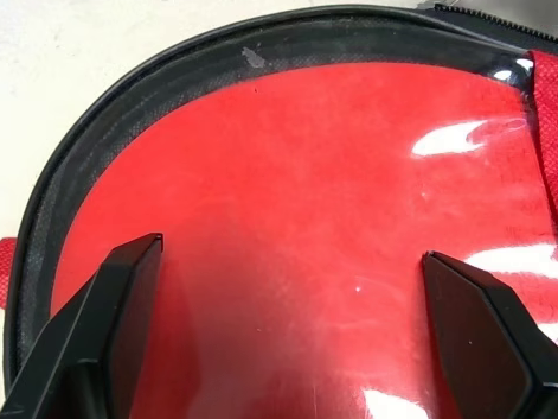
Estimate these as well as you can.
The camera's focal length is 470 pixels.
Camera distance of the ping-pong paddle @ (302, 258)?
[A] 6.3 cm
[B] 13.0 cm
[B] 13.0 cm
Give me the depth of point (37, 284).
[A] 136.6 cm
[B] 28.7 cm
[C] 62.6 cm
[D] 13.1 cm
[D] 13.1 cm
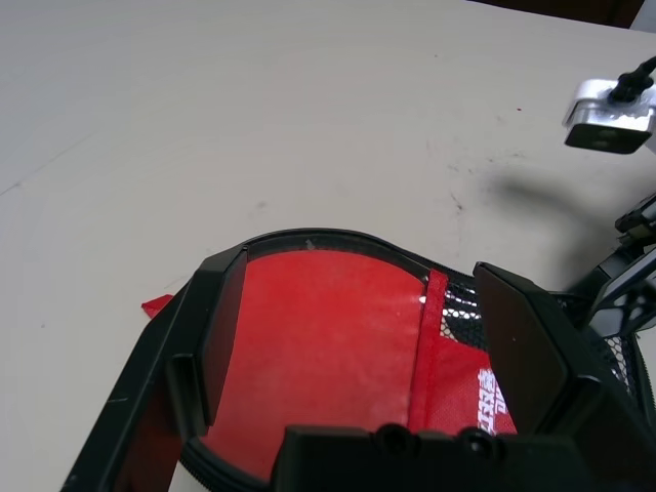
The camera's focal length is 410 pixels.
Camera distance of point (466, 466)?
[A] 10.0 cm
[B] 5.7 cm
[B] 5.7 cm
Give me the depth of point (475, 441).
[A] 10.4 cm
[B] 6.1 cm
[B] 6.1 cm
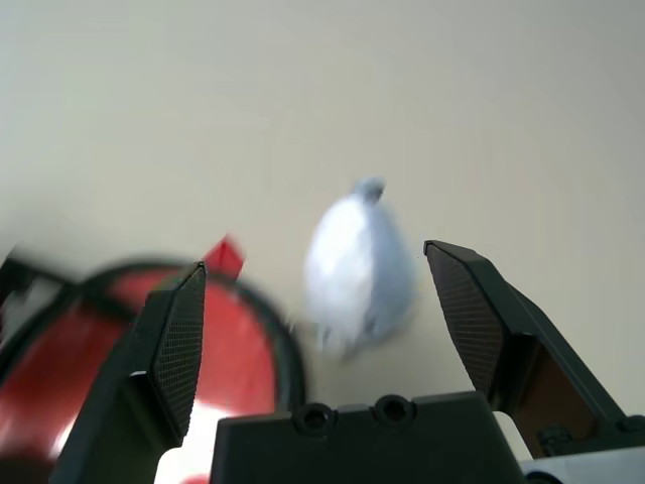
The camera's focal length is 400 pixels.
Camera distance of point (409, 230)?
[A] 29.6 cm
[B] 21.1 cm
[A] 29.6 cm
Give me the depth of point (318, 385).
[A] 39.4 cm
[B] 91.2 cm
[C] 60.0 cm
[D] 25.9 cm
[D] 25.9 cm
